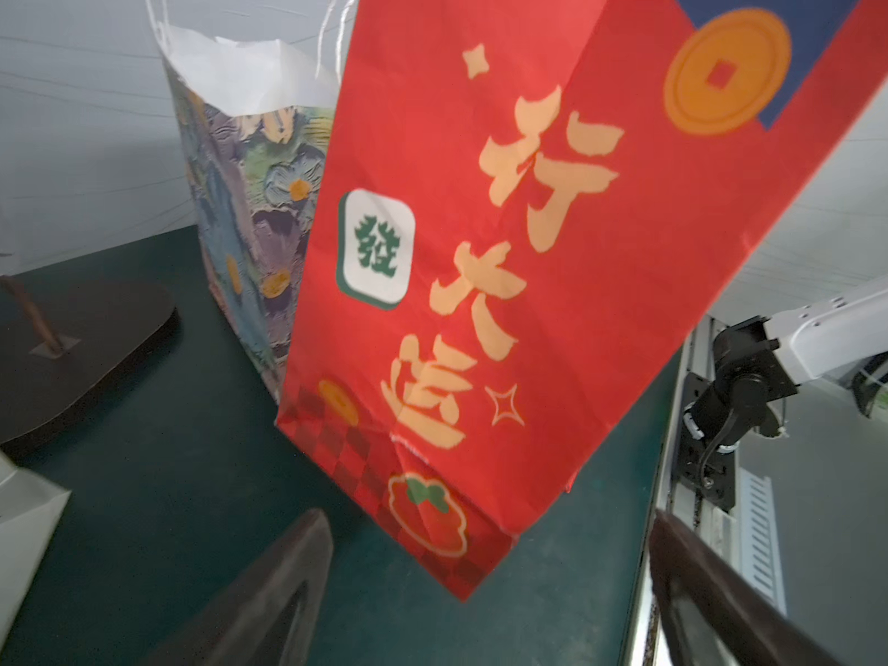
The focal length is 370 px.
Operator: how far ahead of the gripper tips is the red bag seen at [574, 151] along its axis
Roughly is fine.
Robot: Approx. 3 cm.
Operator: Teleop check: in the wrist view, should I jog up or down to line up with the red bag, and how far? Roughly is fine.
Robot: Up by 8 cm.
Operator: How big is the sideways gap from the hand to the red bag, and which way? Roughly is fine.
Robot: Right by 2 cm.
